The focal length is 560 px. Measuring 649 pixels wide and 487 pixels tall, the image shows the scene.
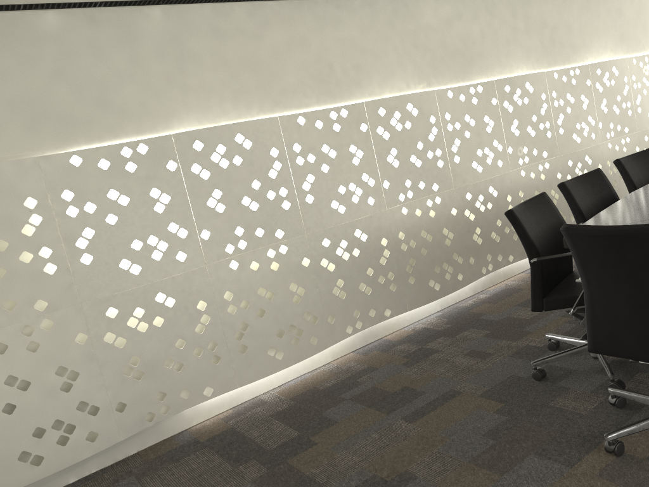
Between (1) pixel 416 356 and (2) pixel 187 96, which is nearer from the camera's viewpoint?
(2) pixel 187 96

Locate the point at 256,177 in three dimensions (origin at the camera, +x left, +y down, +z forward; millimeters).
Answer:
(354, -341, 2920)

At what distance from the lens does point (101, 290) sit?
8.16 feet

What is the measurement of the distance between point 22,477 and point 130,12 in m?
2.09

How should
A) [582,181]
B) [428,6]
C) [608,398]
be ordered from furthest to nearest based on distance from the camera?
[428,6] → [582,181] → [608,398]

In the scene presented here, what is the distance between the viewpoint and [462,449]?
2.04 m

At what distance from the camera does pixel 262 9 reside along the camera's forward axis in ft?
9.89

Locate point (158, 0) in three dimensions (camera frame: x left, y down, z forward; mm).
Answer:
(792, -1153, 2674)

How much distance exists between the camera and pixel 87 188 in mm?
2479

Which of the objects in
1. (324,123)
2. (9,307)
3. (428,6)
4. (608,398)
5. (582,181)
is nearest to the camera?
(608,398)

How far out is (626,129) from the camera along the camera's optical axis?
499 cm

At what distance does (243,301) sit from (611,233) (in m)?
1.85

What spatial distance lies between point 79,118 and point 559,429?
2.35 meters

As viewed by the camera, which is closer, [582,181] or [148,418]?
[148,418]

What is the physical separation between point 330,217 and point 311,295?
449 millimetres

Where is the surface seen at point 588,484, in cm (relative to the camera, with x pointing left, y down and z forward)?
(-80, 73, 170)

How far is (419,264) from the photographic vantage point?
3.54 meters

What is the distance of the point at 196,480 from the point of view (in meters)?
2.25

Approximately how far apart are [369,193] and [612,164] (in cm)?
264

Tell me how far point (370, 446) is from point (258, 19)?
7.25 feet

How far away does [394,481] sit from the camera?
1939 mm

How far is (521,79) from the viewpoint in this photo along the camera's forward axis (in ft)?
13.4
